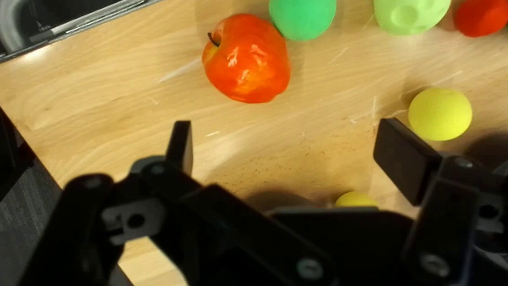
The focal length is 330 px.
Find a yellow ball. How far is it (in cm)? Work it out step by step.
Location: (440, 109)
Endpoints: (440, 88), (440, 140)
Apparent size = 140 - 88 = 52 px
Real size ≈ 5.7 cm
Distance = focal length · real size / apparent size = 330 · 5.7 / 52 = 36.2 cm
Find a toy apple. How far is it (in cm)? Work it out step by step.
Location: (245, 57)
Endpoints: (236, 14), (253, 102)
Apparent size = √((253 - 236)² + (102 - 14)²) = 90 px
Real size ≈ 7.7 cm
Distance = focal length · real size / apparent size = 330 · 7.7 / 90 = 28.2 cm
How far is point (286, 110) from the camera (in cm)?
38.4
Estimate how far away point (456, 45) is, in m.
0.37
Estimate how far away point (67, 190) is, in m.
0.10
